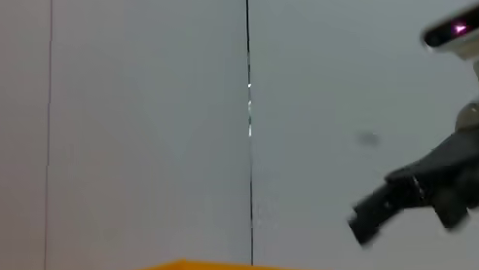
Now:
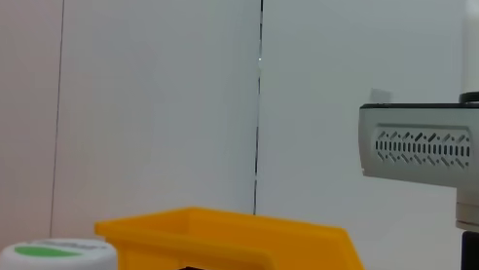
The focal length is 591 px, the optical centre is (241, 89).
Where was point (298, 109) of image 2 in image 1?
[289, 154]
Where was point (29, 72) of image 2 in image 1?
[18, 134]
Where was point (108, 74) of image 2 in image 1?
[97, 131]
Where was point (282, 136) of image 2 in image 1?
[275, 182]
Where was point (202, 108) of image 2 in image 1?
[194, 158]
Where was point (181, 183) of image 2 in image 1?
[175, 235]
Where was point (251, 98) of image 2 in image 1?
[243, 146]
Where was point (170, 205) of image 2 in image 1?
[165, 258]
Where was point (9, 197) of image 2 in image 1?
[0, 259]
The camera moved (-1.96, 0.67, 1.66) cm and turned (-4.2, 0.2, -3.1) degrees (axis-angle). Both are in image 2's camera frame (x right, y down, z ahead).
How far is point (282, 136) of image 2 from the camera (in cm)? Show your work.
In image 1: (275, 182)
Lens distortion: small
Corrected for the turn = (275, 182) rotated by (4.2, -0.2, 3.1) degrees = (269, 140)
Disparity in x = 269 - 282 = -13 px
Pixels from centre = 269 - 241 = 28 px
Depth = (focal length × move right - pixels from centre × move ahead) / disparity = (591 × (-1.96) - 28 × 1.66) / (-13) = (-1158.36 - 46.48) / (-13) = -1204.84 / (-13) = 92.7 cm
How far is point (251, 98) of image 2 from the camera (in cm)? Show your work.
In image 1: (243, 146)
Lens distortion: small
Corrected for the turn = (243, 146) rotated by (4.2, -0.2, 3.1) degrees = (239, 102)
Disparity in x = 239 - 251 = -12 px
Pixels from centre = 239 - 241 = -2 px
Depth = (focal length × move right - pixels from centre × move ahead) / disparity = (591 × (-1.96) - (-2) × 1.66) / (-12) = (-1158.36 - (-3.32)) / (-12) = -1155.04 / (-12) = 96.3 cm
